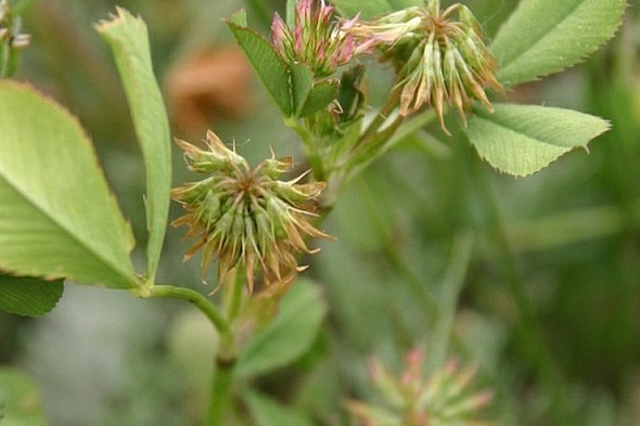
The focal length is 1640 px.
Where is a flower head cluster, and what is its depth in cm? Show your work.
Pixel: (245, 213)
Edge pixels: (177, 141), (298, 270)
Apparent size = sqrt((298 - 177)**2 + (270 - 141)**2) = 177 px
Physical size ~ 1.2 cm
Distance = focal length * physical size / apparent size = 1640 * 1.2 / 177 = 11.1 cm
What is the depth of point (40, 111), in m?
0.098
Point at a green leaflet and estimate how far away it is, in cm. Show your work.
Pixel: (144, 119)
Edge pixels: (125, 11), (153, 280)
Apparent size = sqrt((153 - 125)**2 + (280 - 11)**2) = 270 px
Physical size ~ 1.8 cm
Distance = focal length * physical size / apparent size = 1640 * 1.8 / 270 = 10.9 cm
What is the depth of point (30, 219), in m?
0.098
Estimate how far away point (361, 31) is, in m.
0.110
